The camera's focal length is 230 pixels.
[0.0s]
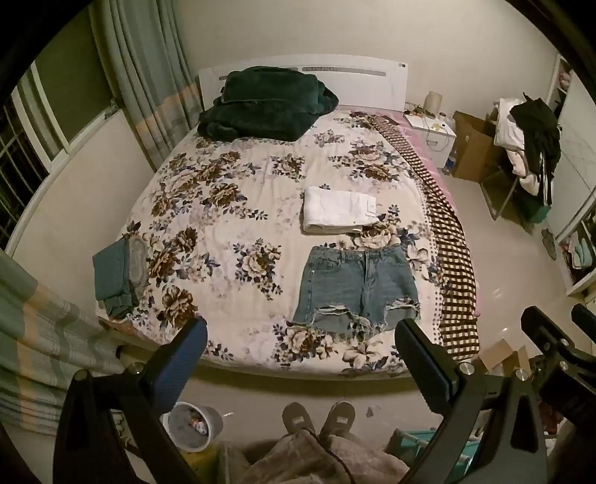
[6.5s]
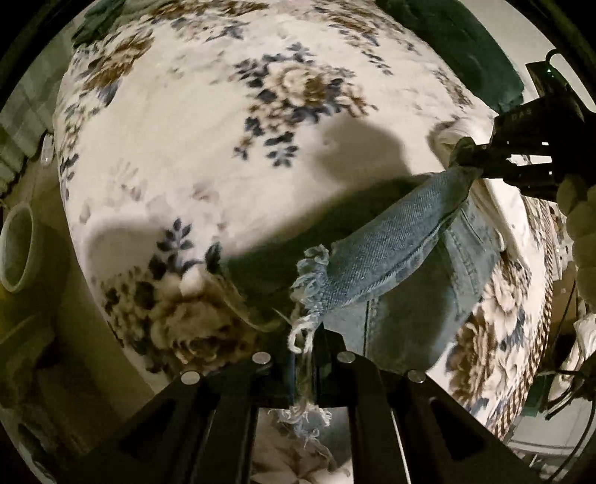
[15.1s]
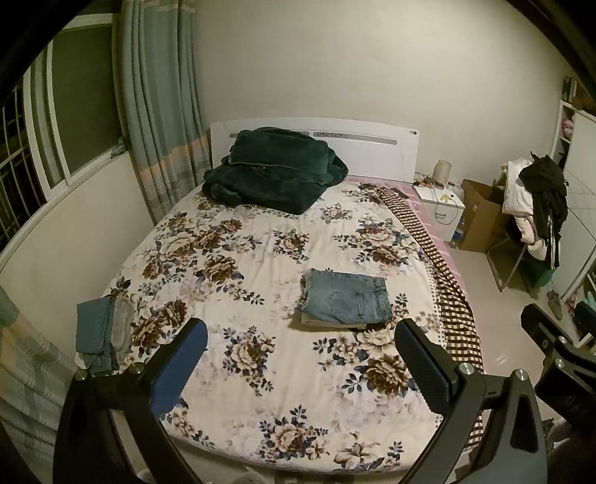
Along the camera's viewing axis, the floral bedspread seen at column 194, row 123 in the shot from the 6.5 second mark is 8 inches out.
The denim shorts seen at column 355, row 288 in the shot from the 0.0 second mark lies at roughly 34 inches from the camera.
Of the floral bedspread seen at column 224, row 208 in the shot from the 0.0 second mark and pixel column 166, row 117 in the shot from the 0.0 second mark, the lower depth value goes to the floral bedspread seen at column 224, row 208 in the shot from the 0.0 second mark.
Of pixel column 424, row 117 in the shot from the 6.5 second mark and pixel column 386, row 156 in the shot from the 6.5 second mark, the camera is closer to pixel column 386, row 156 in the shot from the 6.5 second mark.
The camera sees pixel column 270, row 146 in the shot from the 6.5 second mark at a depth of 9 inches.
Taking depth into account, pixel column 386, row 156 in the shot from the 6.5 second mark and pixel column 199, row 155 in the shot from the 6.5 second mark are 9 inches apart.
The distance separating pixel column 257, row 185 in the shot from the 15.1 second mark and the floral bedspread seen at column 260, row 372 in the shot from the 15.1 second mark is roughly 47 inches.
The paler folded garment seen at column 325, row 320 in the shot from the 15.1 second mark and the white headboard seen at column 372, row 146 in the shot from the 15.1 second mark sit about 67 inches from each other.
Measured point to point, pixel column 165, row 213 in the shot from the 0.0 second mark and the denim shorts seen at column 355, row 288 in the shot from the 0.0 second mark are 43 inches apart.
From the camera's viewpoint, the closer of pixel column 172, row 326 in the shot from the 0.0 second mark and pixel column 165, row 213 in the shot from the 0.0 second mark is pixel column 172, row 326 in the shot from the 0.0 second mark.
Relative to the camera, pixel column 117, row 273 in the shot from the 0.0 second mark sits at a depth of 33 inches.
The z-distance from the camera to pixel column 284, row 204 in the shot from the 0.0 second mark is 44 inches.
